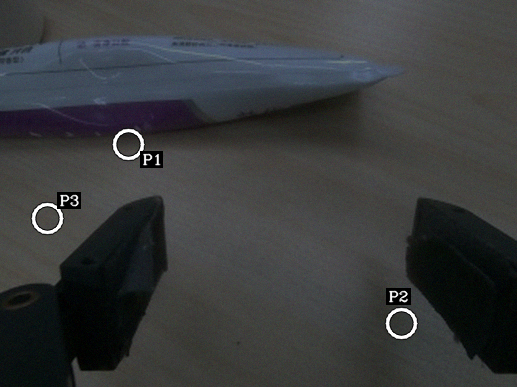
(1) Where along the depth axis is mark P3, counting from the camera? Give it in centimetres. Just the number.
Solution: 13.4
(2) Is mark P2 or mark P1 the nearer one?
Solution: mark P2
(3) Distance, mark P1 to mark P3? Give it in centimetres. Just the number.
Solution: 4.3
